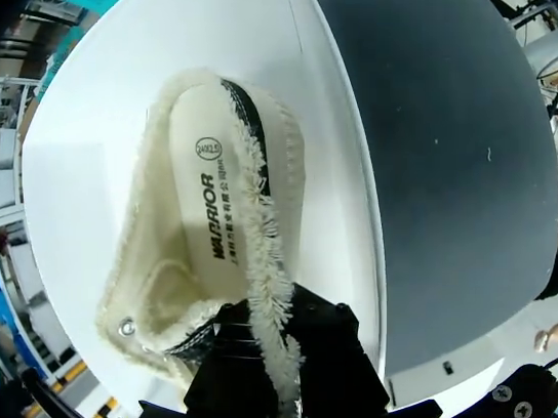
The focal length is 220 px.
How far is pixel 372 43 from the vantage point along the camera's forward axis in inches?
5.83

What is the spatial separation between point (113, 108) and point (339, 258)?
0.341 m

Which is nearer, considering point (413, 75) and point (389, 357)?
point (413, 75)

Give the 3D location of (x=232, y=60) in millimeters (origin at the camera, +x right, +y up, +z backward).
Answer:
(-47, 148, -176)

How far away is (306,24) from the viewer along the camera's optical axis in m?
0.157

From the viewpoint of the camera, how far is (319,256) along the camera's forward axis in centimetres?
19.2

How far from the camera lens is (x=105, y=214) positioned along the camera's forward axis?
22.8 centimetres

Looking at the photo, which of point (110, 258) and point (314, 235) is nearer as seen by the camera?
point (314, 235)

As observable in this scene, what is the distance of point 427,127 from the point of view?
0.154m

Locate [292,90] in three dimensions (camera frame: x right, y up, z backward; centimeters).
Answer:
(1.2, 10.5, -17.2)

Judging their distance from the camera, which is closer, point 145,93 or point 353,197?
point 353,197

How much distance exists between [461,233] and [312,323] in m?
0.191

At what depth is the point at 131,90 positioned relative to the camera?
202 mm

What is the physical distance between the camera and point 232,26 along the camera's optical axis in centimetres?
16.9

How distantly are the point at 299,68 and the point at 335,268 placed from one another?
18.9cm

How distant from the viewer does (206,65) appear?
18.2 centimetres

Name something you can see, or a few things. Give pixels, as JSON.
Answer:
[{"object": "shoe", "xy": [206, 213]}]

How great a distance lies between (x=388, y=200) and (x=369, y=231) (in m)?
0.032
